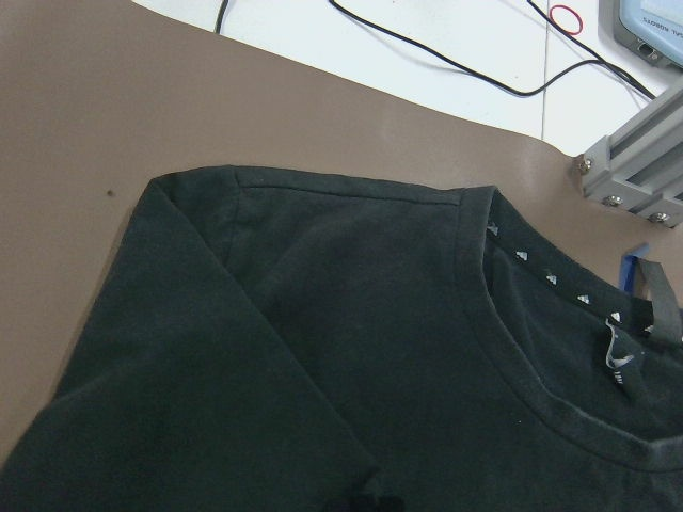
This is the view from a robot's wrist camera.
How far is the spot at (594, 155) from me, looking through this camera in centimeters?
29.3 centimeters
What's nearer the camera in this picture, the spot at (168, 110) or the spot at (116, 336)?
the spot at (116, 336)
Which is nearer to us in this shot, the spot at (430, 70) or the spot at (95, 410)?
the spot at (95, 410)
